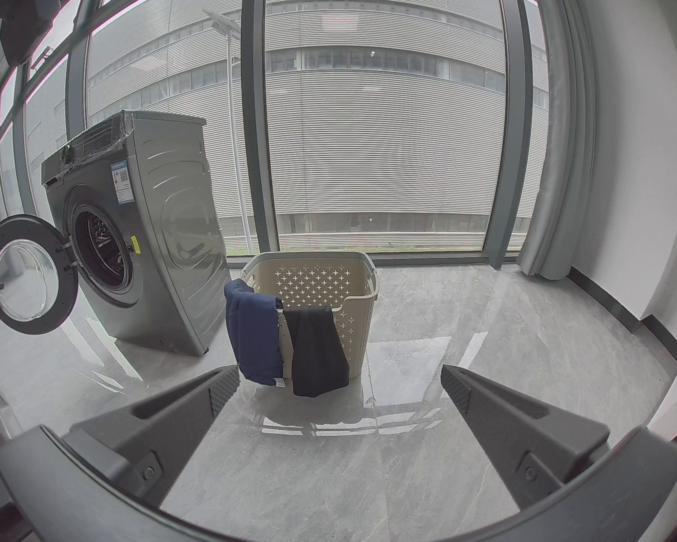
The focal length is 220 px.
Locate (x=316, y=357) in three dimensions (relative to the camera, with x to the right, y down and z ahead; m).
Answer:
(-0.056, 0.220, 0.528)

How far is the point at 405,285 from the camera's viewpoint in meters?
1.179

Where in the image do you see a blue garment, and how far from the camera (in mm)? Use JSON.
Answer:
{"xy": [258, 333], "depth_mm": 496}

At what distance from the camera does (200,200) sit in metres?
0.695

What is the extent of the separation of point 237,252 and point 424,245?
1.271 meters

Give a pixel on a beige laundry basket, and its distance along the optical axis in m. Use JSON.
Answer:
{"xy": [364, 283], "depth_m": 0.713}

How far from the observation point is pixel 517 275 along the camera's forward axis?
122.8cm

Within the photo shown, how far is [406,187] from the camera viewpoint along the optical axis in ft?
3.940

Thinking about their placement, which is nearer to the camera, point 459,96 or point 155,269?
point 155,269

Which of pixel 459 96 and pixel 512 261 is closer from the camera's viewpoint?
pixel 459 96

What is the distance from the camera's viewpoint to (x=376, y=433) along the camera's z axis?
52.7cm

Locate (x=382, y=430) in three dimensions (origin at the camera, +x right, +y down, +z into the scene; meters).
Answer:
(0.126, 0.456, 0.534)

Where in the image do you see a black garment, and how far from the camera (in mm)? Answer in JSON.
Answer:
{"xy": [316, 346], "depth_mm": 518}

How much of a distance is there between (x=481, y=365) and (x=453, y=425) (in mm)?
275

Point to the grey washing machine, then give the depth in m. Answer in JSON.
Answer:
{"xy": [175, 213], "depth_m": 0.567}

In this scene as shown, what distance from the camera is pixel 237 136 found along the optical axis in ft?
3.258

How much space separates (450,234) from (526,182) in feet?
2.151

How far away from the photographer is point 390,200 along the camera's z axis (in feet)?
4.059

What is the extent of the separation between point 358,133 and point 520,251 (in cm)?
131.6

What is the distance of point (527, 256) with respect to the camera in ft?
3.766
